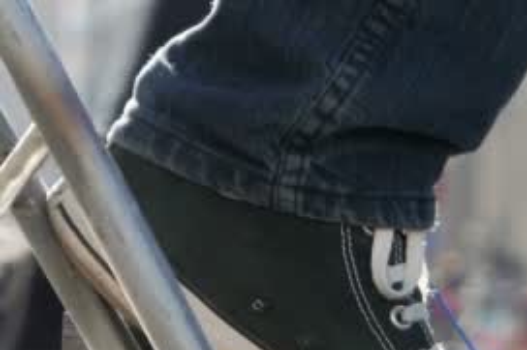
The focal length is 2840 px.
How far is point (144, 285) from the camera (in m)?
1.088
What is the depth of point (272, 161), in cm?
122.5
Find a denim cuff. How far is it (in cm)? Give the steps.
Pixel: (266, 184)
Opposite edges: (111, 138), (429, 227)
Size in the image = sqrt((429 - 111)^2 + (227 - 138)^2) = 330 px
True size ≈ 14.4 cm
Depth = focal length * true size / size in the image = 2840 * 14.4 / 330 = 123.9 cm
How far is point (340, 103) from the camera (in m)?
1.215
